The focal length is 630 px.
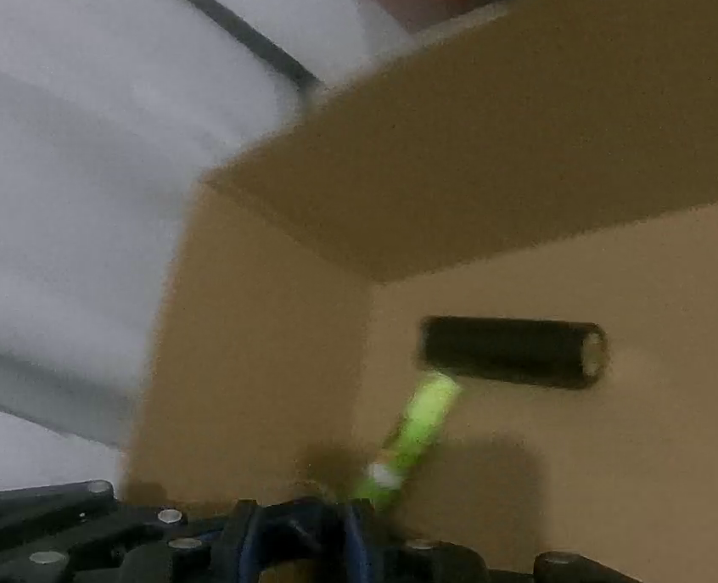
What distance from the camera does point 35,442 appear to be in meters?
0.887

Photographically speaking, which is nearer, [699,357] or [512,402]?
[699,357]

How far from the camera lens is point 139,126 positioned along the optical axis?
1107mm

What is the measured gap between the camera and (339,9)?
116.8 centimetres

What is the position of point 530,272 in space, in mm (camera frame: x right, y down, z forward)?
(70, -9, 256)

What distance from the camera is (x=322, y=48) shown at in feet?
4.261

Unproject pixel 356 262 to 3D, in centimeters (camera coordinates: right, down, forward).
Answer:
(-0.1, -1.4, 29.9)

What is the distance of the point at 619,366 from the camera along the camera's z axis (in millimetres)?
217

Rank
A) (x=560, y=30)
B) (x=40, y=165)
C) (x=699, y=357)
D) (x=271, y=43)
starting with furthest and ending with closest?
(x=271, y=43), (x=40, y=165), (x=699, y=357), (x=560, y=30)

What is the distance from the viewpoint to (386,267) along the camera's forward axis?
298 millimetres

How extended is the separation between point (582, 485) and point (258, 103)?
1.201 m

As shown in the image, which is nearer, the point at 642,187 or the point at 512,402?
the point at 642,187

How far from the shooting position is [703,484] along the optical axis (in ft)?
0.586

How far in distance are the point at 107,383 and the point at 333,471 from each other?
33.09 inches

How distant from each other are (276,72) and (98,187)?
0.468m

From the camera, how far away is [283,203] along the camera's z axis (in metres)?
0.265

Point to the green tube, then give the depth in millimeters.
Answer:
(413, 435), 262 millimeters

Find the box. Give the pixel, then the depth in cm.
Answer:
[562,109], 18.6 cm

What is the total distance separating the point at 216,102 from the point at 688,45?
1.173 metres

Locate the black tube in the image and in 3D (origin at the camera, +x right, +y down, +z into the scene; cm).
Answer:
(511,352), at (5.8, 2.2, 23.7)
